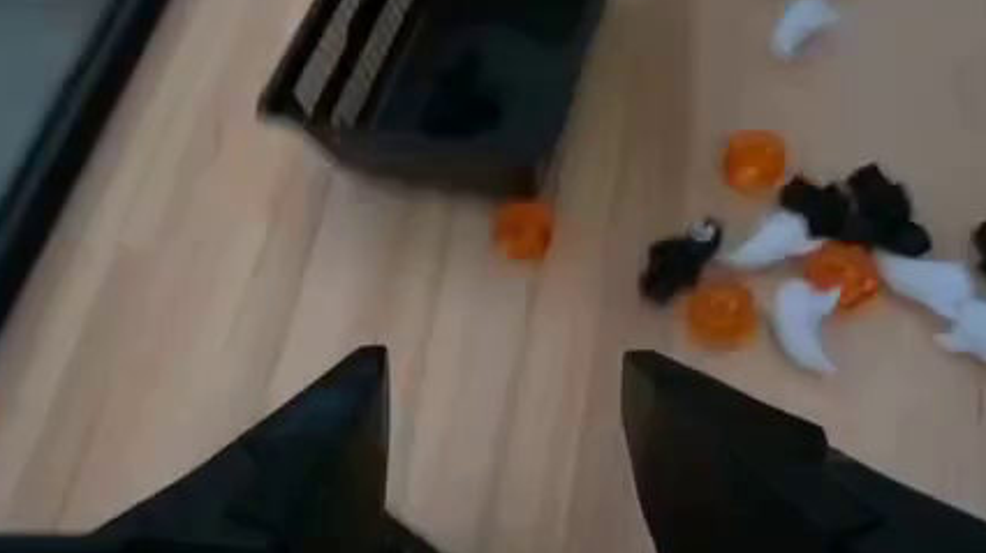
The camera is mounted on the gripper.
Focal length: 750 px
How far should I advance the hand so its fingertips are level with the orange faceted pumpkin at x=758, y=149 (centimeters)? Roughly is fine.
18 cm
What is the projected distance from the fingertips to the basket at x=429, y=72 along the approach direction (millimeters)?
251 mm
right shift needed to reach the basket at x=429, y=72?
no
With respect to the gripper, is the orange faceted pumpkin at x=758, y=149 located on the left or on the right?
right
